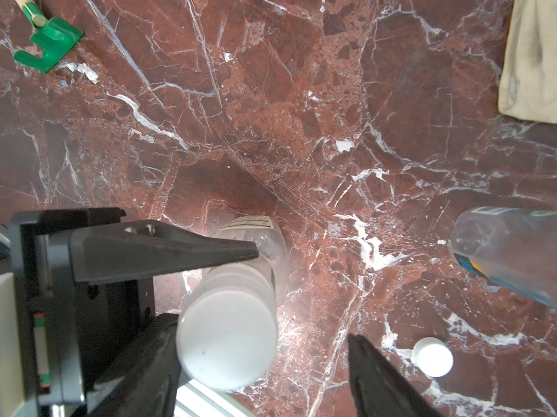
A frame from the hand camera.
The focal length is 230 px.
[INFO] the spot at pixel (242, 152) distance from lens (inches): 11.5
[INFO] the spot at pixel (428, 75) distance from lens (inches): 11.1
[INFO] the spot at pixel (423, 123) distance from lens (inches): 11.2
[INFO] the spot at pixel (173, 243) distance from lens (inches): 4.3
